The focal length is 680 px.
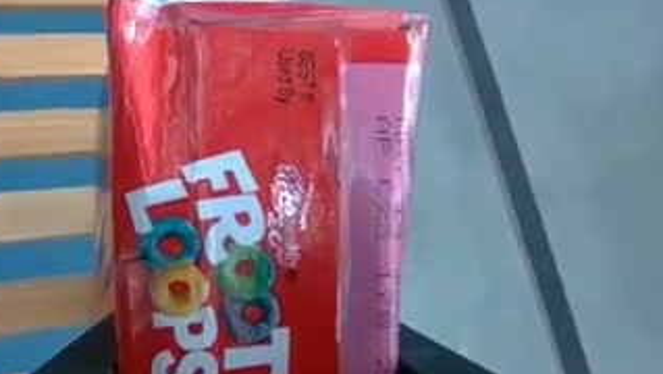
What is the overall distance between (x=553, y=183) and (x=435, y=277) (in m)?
0.453

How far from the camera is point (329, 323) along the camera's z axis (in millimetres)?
84

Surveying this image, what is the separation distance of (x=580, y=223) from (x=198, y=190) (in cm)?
179.3

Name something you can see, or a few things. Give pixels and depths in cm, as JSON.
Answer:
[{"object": "red cereal box", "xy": [254, 256], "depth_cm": 8.2}]

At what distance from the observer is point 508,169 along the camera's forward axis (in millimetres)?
1717

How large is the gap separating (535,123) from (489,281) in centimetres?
46.3

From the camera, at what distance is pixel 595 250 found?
69.17 inches

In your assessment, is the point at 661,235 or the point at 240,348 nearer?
the point at 240,348

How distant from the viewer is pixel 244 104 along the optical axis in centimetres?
8.2

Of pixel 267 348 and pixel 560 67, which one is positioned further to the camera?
pixel 560 67

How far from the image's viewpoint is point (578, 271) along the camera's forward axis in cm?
170.5

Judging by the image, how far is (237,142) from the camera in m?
0.082

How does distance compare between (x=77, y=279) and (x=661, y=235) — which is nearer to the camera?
(x=77, y=279)

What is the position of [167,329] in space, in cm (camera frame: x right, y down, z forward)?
(-2.0, 1.7, 7.9)

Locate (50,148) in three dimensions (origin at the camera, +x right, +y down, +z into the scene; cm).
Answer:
(-9.0, -1.3, 20.7)

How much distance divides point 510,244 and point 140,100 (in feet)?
5.336

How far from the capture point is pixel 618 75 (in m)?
2.031

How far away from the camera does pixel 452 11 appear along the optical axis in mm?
1832
